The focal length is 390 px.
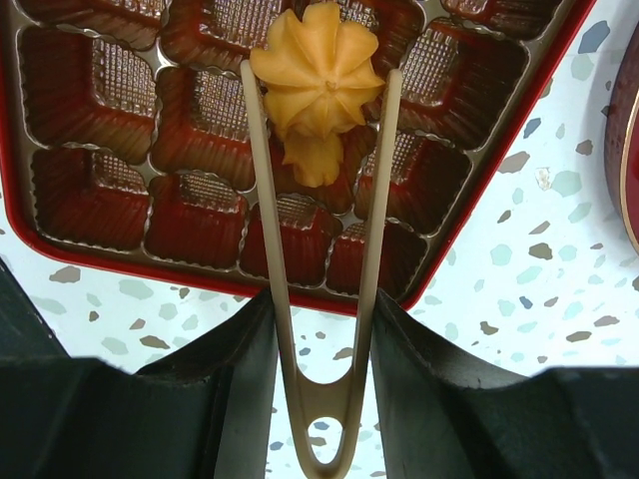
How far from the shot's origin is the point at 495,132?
0.156m

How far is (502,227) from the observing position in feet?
0.812

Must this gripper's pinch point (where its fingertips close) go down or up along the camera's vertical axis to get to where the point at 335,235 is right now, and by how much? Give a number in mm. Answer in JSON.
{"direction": "up", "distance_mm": 23}

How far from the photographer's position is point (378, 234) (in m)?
0.127

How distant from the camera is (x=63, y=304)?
0.254 metres

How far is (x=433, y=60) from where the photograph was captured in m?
0.183

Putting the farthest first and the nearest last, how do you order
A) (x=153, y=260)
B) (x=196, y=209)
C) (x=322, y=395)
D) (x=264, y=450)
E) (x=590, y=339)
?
(x=590, y=339), (x=196, y=209), (x=153, y=260), (x=322, y=395), (x=264, y=450)

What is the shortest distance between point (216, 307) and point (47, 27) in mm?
180

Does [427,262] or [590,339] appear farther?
[590,339]

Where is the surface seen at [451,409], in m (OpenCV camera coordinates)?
(0.017, 0.022, 0.052)

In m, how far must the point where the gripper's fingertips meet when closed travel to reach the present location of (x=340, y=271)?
0.054

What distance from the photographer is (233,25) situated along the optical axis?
0.168 m

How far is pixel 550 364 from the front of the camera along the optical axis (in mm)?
333

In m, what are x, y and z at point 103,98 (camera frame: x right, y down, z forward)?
(-0.104, -0.068, 0.180)

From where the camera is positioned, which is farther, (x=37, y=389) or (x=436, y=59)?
(x=436, y=59)

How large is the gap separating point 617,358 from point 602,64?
0.261 metres

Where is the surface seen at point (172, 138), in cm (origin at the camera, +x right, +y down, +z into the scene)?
(-6.7, -4.7, 16.9)

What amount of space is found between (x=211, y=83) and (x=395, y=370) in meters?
0.152

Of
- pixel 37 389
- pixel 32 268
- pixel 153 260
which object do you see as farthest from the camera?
pixel 32 268

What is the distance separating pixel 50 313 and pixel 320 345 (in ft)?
0.608

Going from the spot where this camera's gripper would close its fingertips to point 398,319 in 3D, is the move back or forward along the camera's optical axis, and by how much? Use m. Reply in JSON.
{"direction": "back", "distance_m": 0.040}

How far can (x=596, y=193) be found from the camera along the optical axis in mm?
239

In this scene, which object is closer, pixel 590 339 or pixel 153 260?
pixel 153 260

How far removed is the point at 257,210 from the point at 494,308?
20.2 centimetres

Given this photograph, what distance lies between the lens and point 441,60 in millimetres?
183

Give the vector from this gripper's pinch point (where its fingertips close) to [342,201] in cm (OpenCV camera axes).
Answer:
(0.8, -3.8, 2.7)

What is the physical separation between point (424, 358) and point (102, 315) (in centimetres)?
24.9
